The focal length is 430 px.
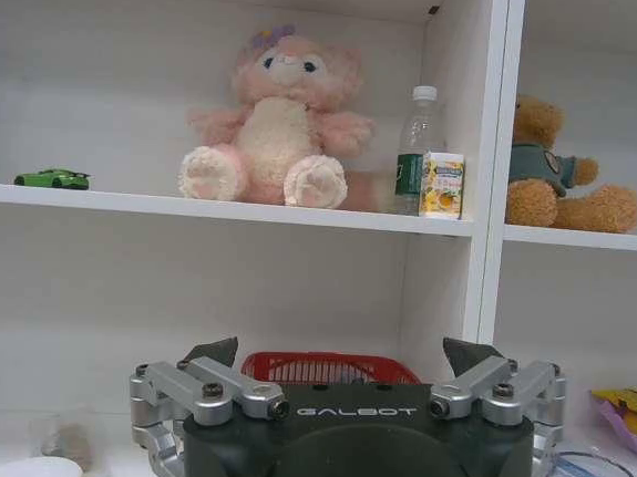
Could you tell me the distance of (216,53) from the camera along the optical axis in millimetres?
686

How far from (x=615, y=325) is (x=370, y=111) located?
58.8 cm

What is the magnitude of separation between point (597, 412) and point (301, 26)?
2.800 ft

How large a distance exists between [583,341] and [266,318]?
22.41 inches

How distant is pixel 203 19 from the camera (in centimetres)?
68.2

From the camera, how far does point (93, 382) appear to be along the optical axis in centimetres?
68.6

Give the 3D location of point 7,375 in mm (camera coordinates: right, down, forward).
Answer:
(-488, 216, 673)

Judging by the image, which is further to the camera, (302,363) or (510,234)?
(302,363)

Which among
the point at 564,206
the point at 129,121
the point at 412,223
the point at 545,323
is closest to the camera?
the point at 412,223

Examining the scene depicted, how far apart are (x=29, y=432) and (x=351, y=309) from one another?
512 millimetres

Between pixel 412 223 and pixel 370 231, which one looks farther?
pixel 370 231

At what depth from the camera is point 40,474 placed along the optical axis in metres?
0.368

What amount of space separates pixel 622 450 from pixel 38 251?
0.982m

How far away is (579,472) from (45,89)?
939 mm

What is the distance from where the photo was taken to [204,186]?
49.8cm

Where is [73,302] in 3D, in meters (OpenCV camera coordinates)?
(-0.386, 0.101, 0.680)

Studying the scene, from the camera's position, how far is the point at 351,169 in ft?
2.320

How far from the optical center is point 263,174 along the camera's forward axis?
0.557 m

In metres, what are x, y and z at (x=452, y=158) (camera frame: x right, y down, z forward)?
(0.160, -0.095, 0.518)

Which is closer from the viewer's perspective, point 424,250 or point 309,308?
point 424,250

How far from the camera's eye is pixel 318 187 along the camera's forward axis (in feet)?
1.598

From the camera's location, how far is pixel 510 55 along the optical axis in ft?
1.603

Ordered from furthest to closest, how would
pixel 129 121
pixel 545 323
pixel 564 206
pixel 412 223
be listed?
pixel 545 323
pixel 129 121
pixel 564 206
pixel 412 223
